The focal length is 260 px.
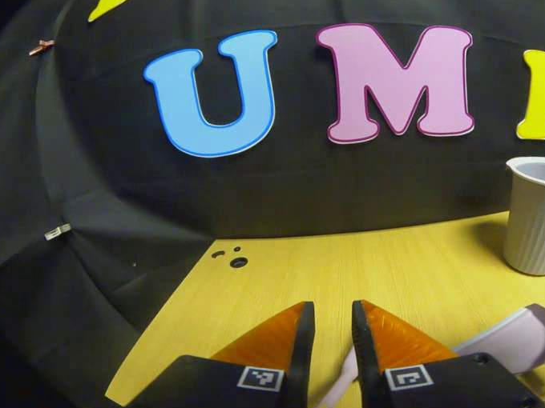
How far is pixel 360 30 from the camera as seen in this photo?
34.2 centimetres

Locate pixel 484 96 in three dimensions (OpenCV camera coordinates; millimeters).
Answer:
(432, -258, 353)

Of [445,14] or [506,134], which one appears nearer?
[445,14]

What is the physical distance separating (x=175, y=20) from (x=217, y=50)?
0.151m

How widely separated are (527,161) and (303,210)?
21.34 inches

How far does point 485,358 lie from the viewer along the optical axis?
5.2cm

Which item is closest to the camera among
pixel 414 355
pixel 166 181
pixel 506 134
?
pixel 414 355

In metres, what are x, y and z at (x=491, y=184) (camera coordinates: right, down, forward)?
(0.539, -0.048, 0.465)

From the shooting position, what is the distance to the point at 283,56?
40.4 centimetres

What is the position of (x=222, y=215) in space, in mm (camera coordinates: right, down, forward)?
(-130, 35, 654)

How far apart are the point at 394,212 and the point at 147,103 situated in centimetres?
66.0

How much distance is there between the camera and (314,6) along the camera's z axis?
332 mm

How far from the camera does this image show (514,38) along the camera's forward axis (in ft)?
0.804

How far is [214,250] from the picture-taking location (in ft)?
2.311

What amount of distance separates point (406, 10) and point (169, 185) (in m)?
0.693

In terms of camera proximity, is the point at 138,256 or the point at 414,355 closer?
the point at 414,355

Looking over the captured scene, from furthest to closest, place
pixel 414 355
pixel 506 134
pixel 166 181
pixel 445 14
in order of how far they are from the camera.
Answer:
pixel 166 181 → pixel 506 134 → pixel 445 14 → pixel 414 355

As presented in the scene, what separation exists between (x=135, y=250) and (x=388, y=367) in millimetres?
831

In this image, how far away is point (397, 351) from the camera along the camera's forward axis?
7.9 centimetres

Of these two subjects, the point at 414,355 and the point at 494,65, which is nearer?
the point at 414,355

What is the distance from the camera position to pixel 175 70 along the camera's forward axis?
45.1cm

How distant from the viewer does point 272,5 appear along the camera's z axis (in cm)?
34.2

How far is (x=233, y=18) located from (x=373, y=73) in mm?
301
